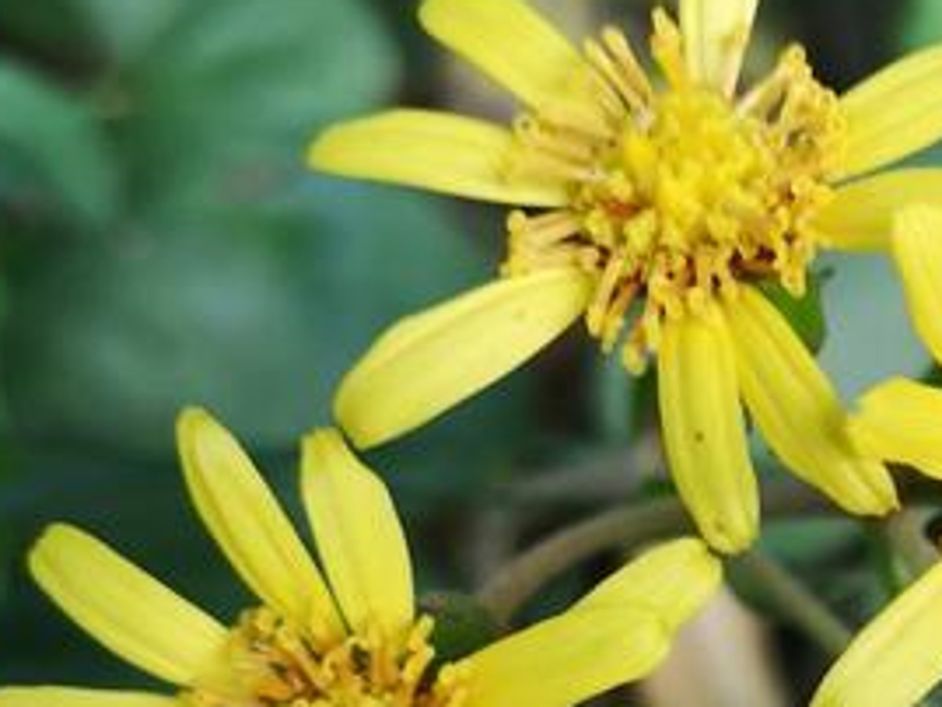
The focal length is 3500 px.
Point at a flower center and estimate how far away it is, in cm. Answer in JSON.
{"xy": [688, 187], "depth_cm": 20.6}
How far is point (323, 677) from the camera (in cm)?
20.5
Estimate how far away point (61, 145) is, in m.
0.267
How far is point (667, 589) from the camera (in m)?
0.195
